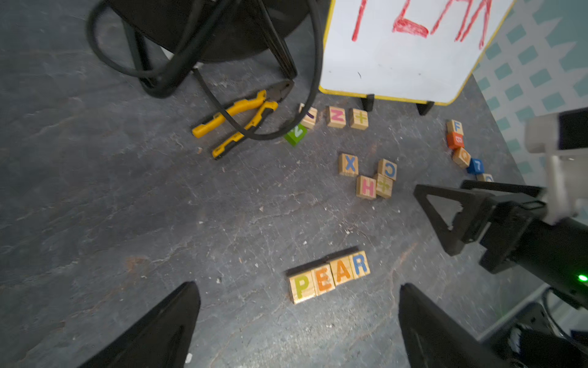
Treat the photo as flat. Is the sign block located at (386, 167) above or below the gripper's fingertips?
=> The sign block located at (386, 167) appears above the gripper's fingertips in the photo.
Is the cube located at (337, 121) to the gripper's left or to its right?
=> My answer: right.
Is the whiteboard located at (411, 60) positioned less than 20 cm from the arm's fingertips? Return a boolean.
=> False
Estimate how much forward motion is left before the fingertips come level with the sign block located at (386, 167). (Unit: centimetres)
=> Still 26.5 cm.
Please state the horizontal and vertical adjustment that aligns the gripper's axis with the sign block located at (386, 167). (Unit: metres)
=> Shift 0.157 m to the right and 0.058 m down.
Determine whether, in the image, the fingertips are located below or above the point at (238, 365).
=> The fingertips appear above the point at (238, 365) in the image.
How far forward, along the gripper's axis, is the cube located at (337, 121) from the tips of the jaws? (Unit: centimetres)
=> Something like 29.2 cm.
